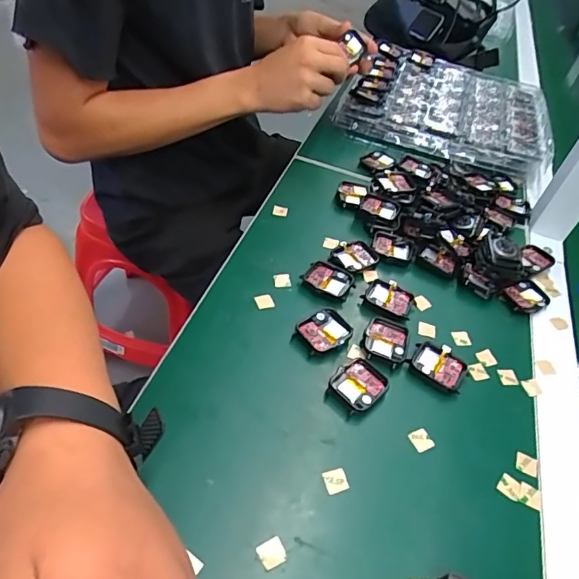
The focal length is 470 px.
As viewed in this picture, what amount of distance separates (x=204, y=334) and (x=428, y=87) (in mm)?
547

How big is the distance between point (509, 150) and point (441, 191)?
14.7cm

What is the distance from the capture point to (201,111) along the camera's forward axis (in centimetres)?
59.3

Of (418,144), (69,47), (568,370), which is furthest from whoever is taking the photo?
(418,144)

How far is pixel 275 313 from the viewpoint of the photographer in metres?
0.431

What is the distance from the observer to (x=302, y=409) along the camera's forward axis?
36.5cm

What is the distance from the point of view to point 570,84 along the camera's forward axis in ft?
7.104

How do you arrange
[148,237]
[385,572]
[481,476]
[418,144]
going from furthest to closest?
[148,237], [418,144], [481,476], [385,572]

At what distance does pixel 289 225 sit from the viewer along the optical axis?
0.524 meters

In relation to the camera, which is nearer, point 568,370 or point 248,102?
point 568,370

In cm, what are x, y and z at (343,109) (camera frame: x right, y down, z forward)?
(7.5, -24.9, 65.6)

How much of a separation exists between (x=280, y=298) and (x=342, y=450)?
153mm

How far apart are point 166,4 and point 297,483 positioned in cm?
55.5

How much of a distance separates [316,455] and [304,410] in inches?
1.40

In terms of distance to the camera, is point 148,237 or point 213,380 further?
point 148,237

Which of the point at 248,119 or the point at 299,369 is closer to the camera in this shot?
the point at 299,369

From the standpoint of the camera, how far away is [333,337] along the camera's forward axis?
40.7cm

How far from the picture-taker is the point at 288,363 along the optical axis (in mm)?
395

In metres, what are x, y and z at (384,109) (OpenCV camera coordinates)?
(0.129, -0.245, 0.646)

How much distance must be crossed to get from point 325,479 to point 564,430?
0.762 ft

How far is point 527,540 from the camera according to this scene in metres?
0.320

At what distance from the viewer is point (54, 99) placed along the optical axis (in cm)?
55.6

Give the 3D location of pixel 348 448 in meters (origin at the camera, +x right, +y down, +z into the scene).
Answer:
(0.044, 0.117, 0.349)
